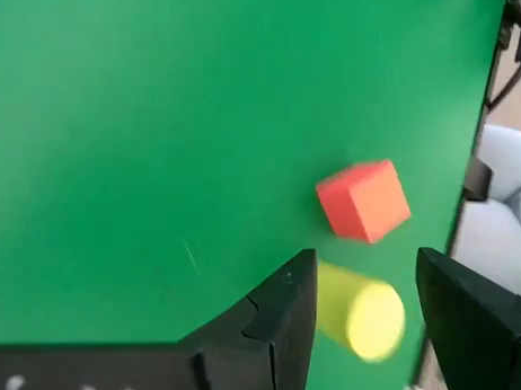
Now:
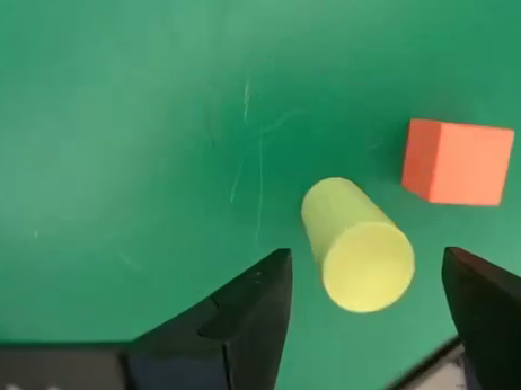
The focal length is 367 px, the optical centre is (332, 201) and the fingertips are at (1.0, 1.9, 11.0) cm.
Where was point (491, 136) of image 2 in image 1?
[379, 169]
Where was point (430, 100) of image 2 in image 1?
[319, 164]
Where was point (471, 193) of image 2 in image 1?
[391, 216]
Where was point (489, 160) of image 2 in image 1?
[388, 186]
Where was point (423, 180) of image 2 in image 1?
[355, 227]
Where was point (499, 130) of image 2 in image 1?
[380, 162]
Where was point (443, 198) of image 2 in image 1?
[376, 233]
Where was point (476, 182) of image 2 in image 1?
[390, 205]
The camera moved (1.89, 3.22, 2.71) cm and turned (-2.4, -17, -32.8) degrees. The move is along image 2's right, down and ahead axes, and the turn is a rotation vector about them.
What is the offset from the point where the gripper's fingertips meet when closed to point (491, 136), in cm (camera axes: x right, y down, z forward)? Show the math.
In image 1: (379, 169)
Lens distortion: small
Without the rotation = (379, 169) rotated by (2.4, 17, 32.8) degrees = (508, 217)
Shift in y = 217 - 136 = 81 px
Pixels from centre = 217 - 201 = 16 px
Depth = (focal length · move down - pixels from centre · move ahead) / shift = (367 · 3.22 - 16 · 2.71) / 81 = (1181.74 - 43.36) / 81 = 1138.38 / 81 = 14.1 cm
Right of the camera = (x - centre x) · depth / focal length = (491 - 332) · 14.1 / 367 = 6.1 cm
Down from the camera = (y - centre y) · depth / focal length = (136 - 201) · 14.1 / 367 = -2.5 cm
From the fingertips = (right, down, depth) - fingertips = (6.1, -2.5, 14.1) - (1.0, 1.9, 11.0) = (5.1, -4.4, 3.1) cm
Between the fingers? no
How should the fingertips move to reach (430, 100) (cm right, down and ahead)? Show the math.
In image 1: (319, 164)
Lens distortion: small
Without the rotation = (319, 164) rotated by (2.4, 17, 32.8) degrees = (452, 178)
Shift in y = 178 - 100 = 78 px
Pixels from centre = 178 - 201 = -23 px
Depth = (focal length · move down - pixels from centre · move ahead) / shift = (367 · 3.22 - (-23) · 2.71) / 78 = (1181.74 - (-62.33)) / 78 = 1244.07 / 78 = 15.9 cm
Right of the camera = (x - centre x) · depth / focal length = (430 - 332) · 15.9 / 367 = 4.2 cm
Down from the camera = (y - centre y) · depth / focal length = (100 - 201) · 15.9 / 367 = -4.4 cm
From the fingertips = (right, down, depth) - fingertips = (4.2, -4.4, 15.9) - (1.0, 1.9, 11.0) = (3.2, -6.3, 4.9) cm
Between the fingers? no
